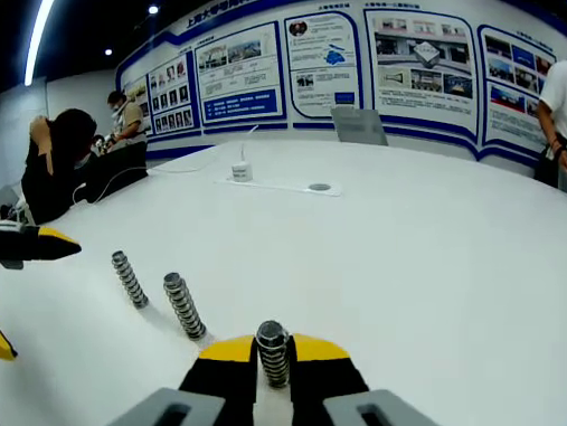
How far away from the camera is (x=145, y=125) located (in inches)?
129.25

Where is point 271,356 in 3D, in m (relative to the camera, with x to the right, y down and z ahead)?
(-0.005, 0.069, 0.098)

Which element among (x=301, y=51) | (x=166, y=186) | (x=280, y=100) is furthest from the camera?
(x=280, y=100)

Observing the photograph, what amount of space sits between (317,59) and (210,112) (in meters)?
1.44

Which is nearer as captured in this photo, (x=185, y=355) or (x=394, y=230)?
(x=185, y=355)

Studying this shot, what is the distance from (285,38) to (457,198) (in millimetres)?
2207

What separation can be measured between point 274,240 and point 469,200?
39.0 centimetres

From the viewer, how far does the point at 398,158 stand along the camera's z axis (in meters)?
0.68

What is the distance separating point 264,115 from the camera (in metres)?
2.32

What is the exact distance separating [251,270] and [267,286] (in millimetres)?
32

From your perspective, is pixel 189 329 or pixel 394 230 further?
pixel 394 230

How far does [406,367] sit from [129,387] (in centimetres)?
19.4

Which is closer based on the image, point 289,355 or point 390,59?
point 289,355

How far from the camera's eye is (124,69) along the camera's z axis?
2987mm

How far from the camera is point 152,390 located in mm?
105

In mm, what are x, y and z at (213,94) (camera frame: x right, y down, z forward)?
(-821, -1423, 2460)

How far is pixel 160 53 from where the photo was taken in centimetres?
249.5

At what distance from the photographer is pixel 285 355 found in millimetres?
102

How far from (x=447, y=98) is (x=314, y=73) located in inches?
47.29

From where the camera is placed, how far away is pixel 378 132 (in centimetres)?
137.7

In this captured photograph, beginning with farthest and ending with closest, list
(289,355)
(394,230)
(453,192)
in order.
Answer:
1. (453,192)
2. (394,230)
3. (289,355)

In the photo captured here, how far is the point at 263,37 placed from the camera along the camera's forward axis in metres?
1.89

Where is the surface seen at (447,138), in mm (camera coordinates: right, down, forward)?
(1403, -656, 1576)
